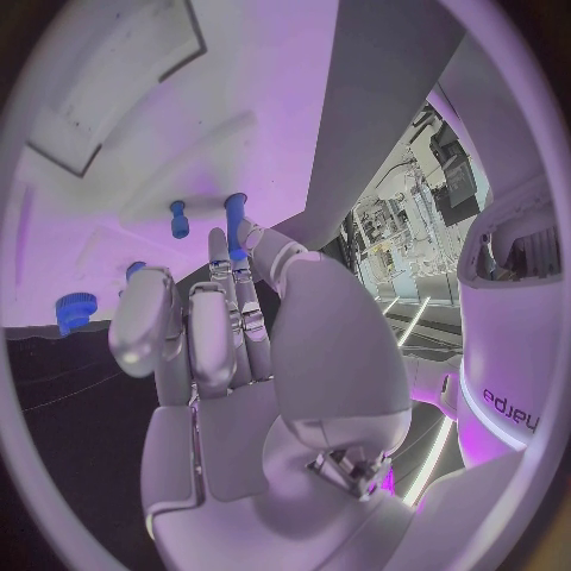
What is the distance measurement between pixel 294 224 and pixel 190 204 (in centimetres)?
18.9

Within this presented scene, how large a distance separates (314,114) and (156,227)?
14.2cm

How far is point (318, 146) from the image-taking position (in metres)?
0.123

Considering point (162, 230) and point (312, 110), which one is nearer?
point (312, 110)

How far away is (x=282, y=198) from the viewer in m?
0.177

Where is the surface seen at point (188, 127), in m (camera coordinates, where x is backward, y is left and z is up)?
(-0.061, 0.047, 0.065)

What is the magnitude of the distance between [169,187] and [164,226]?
3.9 centimetres

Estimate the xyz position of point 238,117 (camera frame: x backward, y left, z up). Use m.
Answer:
(-0.071, 0.023, 0.076)

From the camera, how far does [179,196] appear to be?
0.098m

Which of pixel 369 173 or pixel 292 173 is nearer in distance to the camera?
pixel 292 173

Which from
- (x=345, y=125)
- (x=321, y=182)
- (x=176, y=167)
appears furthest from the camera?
(x=321, y=182)

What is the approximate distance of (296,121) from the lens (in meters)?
0.091

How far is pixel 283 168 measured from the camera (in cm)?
13.1

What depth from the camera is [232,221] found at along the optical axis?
0.129 meters

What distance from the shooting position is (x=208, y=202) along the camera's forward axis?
4.81 inches

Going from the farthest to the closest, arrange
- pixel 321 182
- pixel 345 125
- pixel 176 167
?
pixel 321 182
pixel 345 125
pixel 176 167

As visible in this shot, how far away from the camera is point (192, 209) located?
11.8 centimetres

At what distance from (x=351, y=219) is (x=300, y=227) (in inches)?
13.79

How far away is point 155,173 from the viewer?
0.071m

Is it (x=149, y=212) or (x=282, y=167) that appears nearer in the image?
(x=149, y=212)

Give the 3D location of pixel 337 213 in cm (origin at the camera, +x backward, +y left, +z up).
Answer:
(-33.6, -12.8, 12.8)

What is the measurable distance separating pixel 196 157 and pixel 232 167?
0.028m

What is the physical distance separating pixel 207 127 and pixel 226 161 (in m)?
0.028
